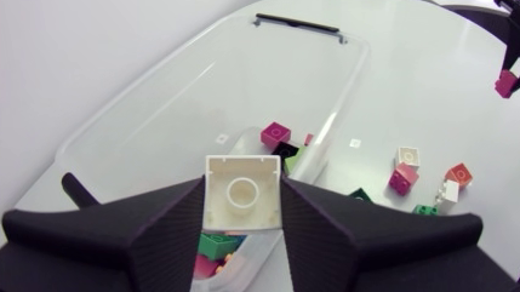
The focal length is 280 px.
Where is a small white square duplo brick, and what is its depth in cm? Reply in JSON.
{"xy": [243, 192], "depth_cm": 11.3}
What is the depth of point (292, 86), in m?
0.358
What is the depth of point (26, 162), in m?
0.390
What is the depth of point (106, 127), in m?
0.234
